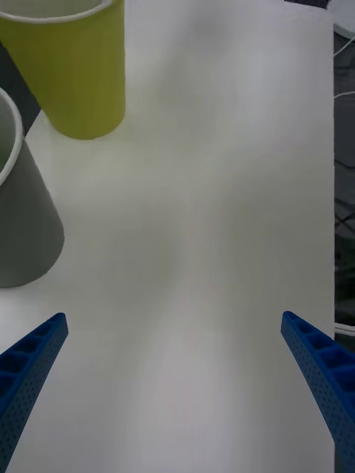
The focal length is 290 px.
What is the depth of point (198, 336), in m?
0.425
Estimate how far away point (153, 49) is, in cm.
69.0
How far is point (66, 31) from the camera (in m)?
0.363
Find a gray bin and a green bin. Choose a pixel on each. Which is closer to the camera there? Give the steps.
Gray bin: at (22, 213), depth ≈ 31.8 cm
Green bin: at (78, 74), depth ≈ 43.0 cm
Comparison: 31.8 < 43.0
Answer: gray bin
